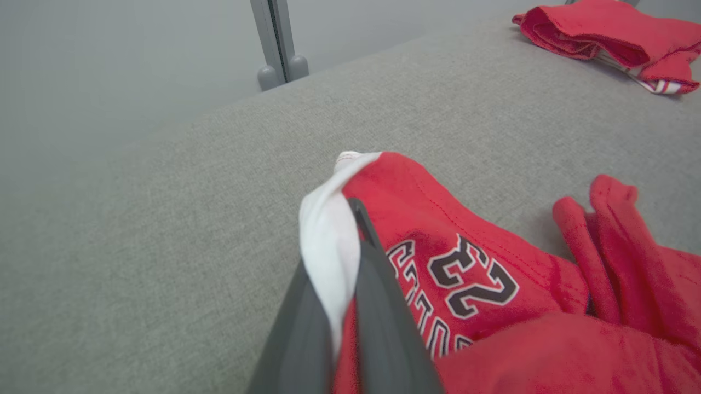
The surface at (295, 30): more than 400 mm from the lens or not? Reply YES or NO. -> YES
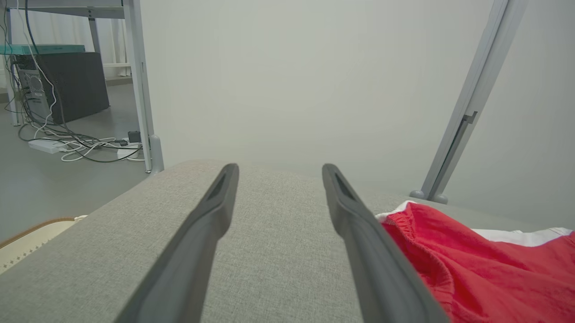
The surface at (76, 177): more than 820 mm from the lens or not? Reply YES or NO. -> YES
